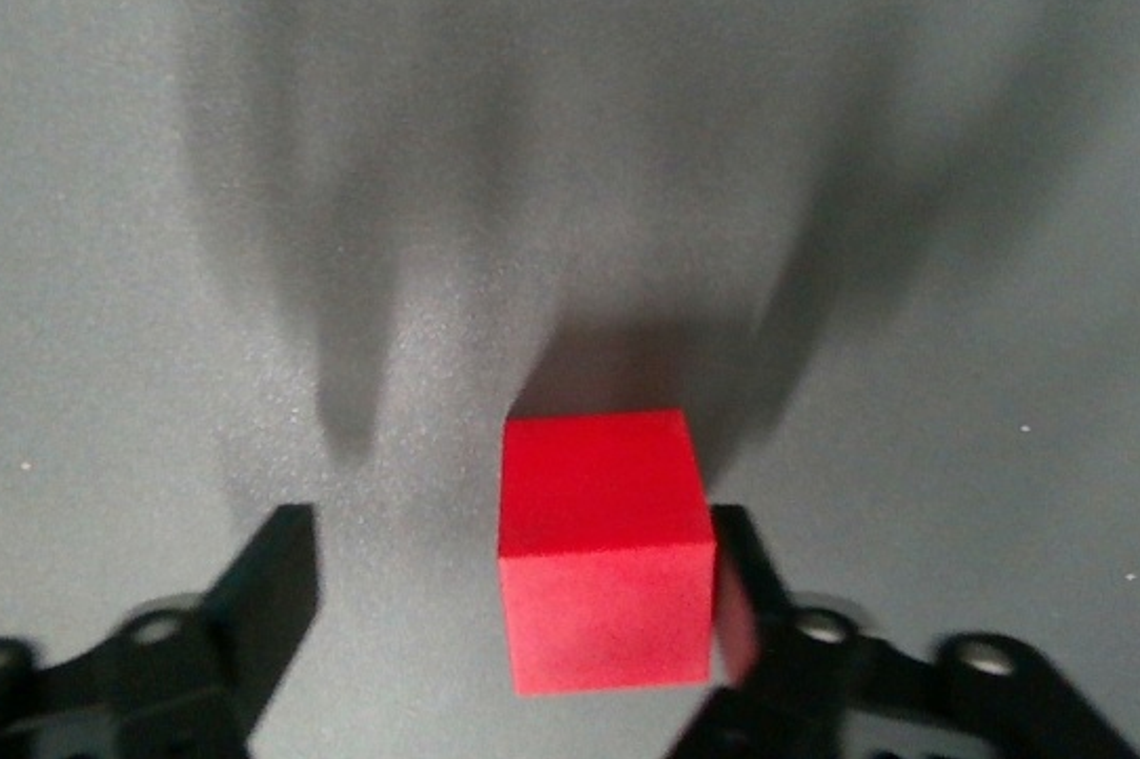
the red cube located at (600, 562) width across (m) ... 0.033
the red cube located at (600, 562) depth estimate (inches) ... 4.9
